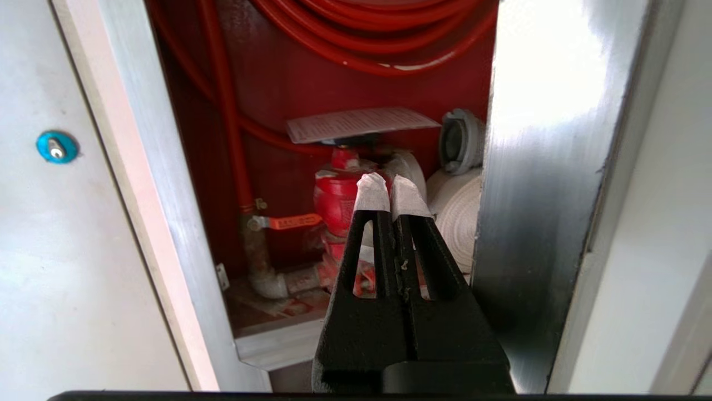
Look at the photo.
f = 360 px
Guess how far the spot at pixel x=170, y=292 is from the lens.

65.7 centimeters

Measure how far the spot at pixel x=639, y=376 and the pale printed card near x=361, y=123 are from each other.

68.4 centimeters

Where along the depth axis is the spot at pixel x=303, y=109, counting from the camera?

58.4 centimeters

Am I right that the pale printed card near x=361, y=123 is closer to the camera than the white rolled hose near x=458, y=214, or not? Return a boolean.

True

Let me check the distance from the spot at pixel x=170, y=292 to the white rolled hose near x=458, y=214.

53.6 centimeters

